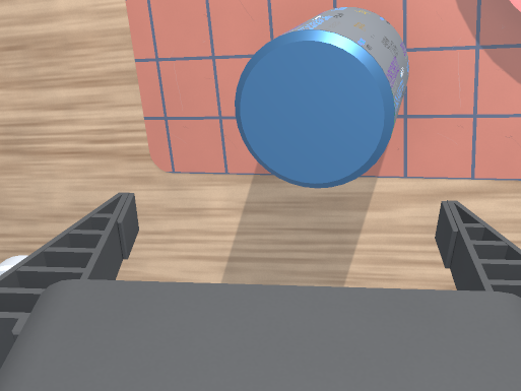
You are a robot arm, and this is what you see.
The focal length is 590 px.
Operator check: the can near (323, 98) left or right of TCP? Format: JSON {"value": "right"}
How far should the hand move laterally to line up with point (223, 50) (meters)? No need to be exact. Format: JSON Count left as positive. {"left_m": 0.04}
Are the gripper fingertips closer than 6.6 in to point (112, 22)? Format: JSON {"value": false}
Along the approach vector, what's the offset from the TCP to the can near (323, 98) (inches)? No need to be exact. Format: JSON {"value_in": 3}
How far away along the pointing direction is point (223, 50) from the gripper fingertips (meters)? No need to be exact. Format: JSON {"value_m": 0.21}
